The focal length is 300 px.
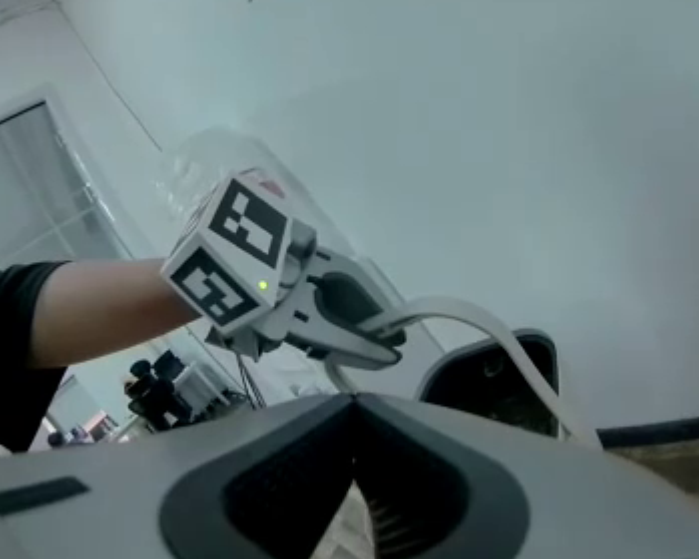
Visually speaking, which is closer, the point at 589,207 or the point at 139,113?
the point at 589,207

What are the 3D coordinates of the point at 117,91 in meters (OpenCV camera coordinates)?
(-1.095, -0.846, 1.058)

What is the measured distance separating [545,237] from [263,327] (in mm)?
482

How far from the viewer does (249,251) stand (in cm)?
18.6

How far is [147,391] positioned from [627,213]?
398.0 cm

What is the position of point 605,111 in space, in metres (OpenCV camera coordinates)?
(0.348, -0.222, 0.294)

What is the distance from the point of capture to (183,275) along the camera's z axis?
0.598 ft

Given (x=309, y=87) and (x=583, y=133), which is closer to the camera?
(x=583, y=133)

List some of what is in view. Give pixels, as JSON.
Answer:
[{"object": "bin", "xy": [495, 371]}]

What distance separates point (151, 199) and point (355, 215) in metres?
1.044

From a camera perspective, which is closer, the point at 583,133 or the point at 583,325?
the point at 583,133

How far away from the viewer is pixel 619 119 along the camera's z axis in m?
0.289

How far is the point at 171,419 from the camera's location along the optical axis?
328.1 centimetres

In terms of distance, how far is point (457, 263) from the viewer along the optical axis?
0.608 meters

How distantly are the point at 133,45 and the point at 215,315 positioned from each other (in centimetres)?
128.6

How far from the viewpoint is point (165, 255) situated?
3.885 feet

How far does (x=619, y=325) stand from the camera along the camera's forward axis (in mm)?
456

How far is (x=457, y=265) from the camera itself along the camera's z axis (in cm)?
61.2
